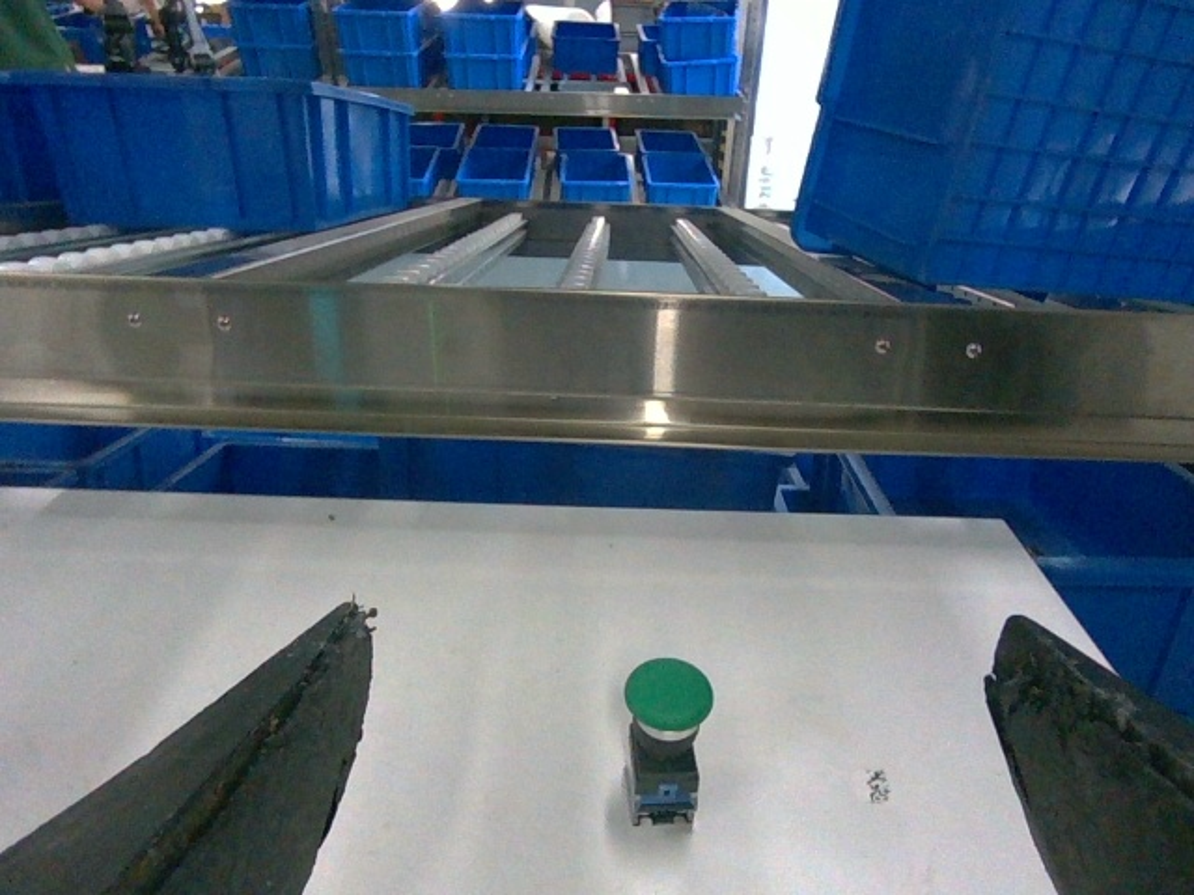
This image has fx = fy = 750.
<question>How wide does the green button measure?</question>
<answer>36 millimetres</answer>
<question>Which is closer to the camera if you compare the green button and the blue bin near (291, 157)?</question>
<answer>The green button</answer>
